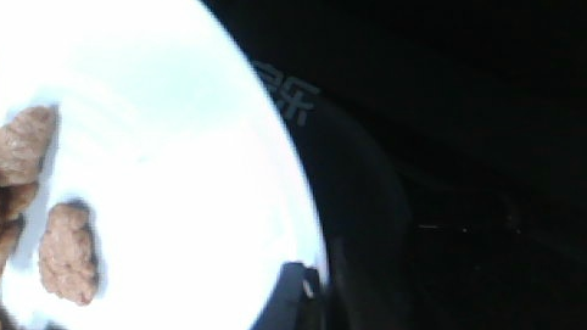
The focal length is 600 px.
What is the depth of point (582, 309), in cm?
18.5
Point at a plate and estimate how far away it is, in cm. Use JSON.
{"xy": [174, 146], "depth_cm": 13.5}
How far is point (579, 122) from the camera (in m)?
0.191
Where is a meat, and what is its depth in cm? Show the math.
Position in the image: (66, 264)
Opposite edges: (68, 205), (68, 298)
Apparent size = 298 - 205 = 93 px
Real size ≈ 2.3 cm
Depth = focal length · real size / apparent size = 600 · 2.3 / 93 = 14.8 cm
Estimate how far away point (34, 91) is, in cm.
15.0
